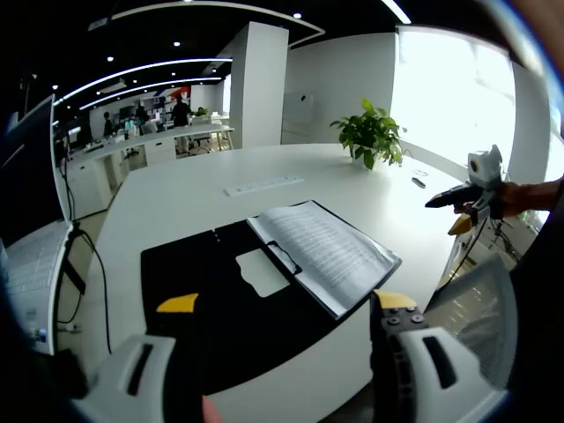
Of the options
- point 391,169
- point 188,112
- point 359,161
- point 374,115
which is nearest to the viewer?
point 374,115

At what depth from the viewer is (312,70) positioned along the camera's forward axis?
8.823ft

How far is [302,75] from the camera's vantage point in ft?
9.473

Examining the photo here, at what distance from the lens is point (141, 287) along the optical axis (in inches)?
9.51

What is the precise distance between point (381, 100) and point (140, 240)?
286.7 cm

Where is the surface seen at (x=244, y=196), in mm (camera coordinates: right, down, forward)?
(-122, -44, 554)

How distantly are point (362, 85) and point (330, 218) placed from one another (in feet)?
8.886

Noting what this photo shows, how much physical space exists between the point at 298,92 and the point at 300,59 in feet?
2.709

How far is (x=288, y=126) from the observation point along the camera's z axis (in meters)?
3.559

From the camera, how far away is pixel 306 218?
0.455 meters

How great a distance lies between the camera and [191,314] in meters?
0.075

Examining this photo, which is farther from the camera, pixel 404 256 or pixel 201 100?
pixel 201 100

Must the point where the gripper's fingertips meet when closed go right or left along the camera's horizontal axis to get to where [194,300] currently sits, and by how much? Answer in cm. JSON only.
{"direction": "left", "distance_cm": 5.6}

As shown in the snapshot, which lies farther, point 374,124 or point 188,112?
point 188,112

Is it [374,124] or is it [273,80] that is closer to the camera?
[374,124]

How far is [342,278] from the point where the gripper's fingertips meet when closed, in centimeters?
21.3

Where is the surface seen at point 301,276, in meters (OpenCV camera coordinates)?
(0.029, 0.111, 0.305)

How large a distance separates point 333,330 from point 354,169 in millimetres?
813

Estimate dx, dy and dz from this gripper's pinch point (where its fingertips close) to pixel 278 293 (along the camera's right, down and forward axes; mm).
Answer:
(-15, 73, 164)

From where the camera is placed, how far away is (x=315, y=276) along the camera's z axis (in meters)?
0.303

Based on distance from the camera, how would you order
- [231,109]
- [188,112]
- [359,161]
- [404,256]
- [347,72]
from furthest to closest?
1. [188,112]
2. [231,109]
3. [347,72]
4. [359,161]
5. [404,256]

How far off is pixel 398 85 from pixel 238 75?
2.380 meters

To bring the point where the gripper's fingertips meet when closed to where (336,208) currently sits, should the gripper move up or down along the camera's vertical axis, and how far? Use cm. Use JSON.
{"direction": "up", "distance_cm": 6.8}

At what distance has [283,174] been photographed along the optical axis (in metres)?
0.745

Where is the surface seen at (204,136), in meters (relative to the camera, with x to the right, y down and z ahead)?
(-1.776, -1.675, 3.612)

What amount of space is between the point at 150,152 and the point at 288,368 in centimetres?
243.3

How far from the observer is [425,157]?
1745 millimetres
